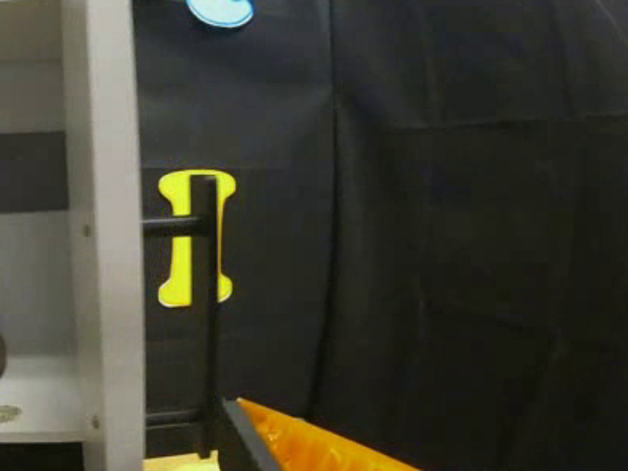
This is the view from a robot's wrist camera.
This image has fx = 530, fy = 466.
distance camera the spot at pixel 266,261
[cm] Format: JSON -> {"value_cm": 123.8}
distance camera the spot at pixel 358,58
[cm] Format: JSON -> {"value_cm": 123.1}
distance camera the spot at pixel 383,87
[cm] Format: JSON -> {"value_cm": 117.4}
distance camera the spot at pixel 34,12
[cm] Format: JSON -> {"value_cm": 39.8}
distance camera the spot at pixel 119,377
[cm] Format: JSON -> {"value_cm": 16.5}
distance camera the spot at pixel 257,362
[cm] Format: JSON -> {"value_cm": 125.9}
